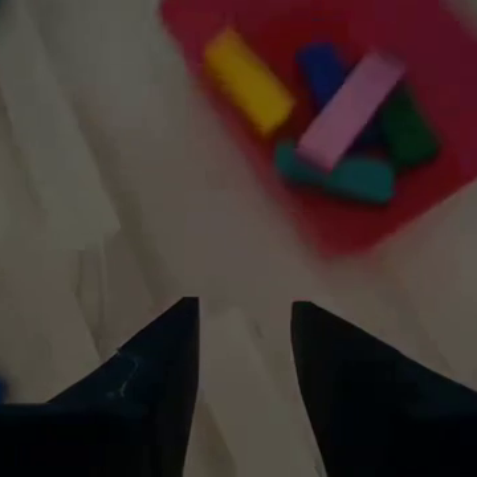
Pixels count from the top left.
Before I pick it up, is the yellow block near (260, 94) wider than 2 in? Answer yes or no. no
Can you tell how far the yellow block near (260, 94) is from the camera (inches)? I'd say 10.8 in.
